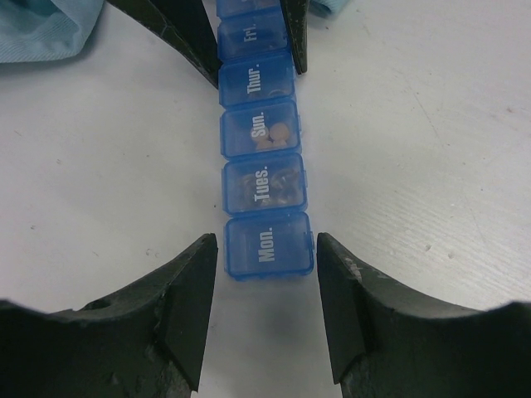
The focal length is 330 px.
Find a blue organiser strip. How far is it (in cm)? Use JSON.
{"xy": [268, 234], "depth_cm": 14.8}
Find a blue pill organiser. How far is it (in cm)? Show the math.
Pixel: (257, 79)
Opposite edges: (219, 85), (292, 73)
Size in pixels = sqrt((292 - 219)^2 + (85 - 73)^2) = 74 px
True size ≈ 3.9 cm
Depth = focal length * true size / size in pixels = 330 * 3.9 / 74 = 17.4 cm
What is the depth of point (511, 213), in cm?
14.5
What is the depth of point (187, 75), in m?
0.202
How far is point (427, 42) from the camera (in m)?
0.175
